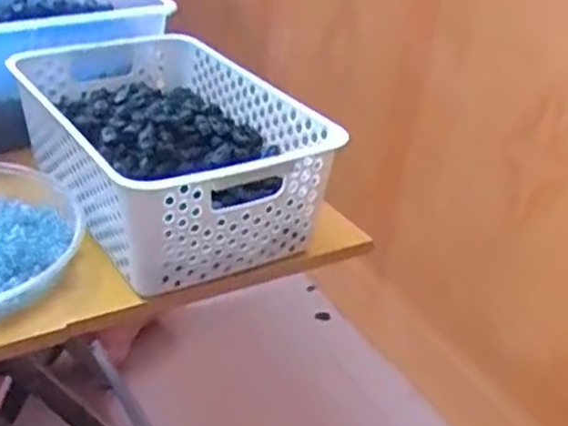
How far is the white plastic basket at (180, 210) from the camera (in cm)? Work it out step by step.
Edges: (28, 135), (348, 135)
True size ≈ 29.8 cm
Size in the image = 348 - 28 = 320 px
Focal length ≈ 730 px
Distance = focal length × true size / size in the image = 730 × 29.8 / 320 = 68.0 cm
